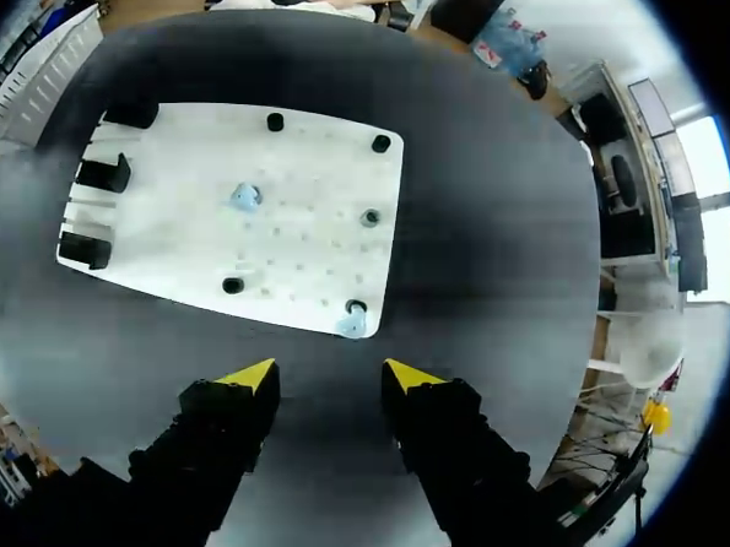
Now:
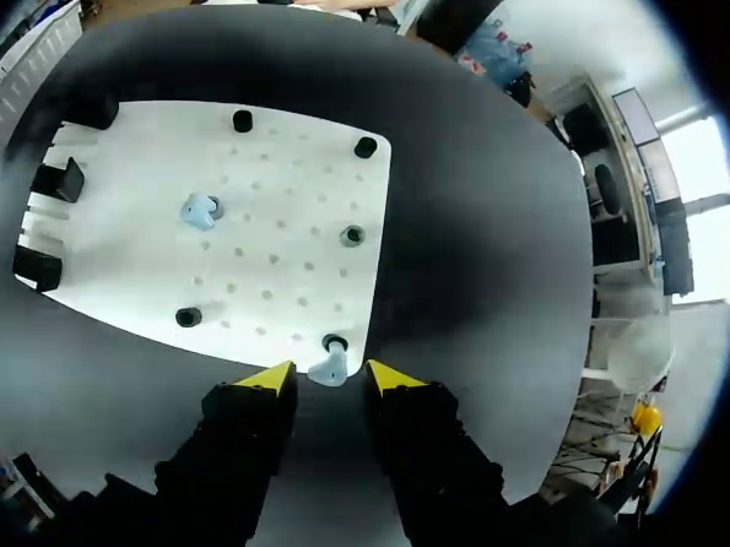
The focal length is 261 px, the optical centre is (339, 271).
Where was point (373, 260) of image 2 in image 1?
[388, 239]
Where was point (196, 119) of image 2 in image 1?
[233, 120]
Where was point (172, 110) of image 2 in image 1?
[209, 112]
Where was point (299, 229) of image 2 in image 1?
[326, 213]
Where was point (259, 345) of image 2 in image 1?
[292, 309]
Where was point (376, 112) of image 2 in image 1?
[392, 112]
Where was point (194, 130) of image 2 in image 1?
[232, 129]
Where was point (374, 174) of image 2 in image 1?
[389, 166]
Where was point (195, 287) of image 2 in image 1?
[239, 261]
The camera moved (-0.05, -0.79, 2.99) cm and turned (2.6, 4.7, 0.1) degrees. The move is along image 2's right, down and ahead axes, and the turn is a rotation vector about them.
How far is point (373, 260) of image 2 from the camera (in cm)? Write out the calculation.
In image 1: (388, 239)
Lens distortion: small
Corrected for the turn = (388, 239) rotated by (-2.6, -4.7, -0.1) degrees = (366, 251)
Disparity in y = 251 - 260 = -9 px, too small to triangulate
Depth: about 15.4 cm
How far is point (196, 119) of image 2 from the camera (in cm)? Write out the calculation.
In image 1: (233, 120)
Lens distortion: too large to triangulate
Depth: about 13.3 cm
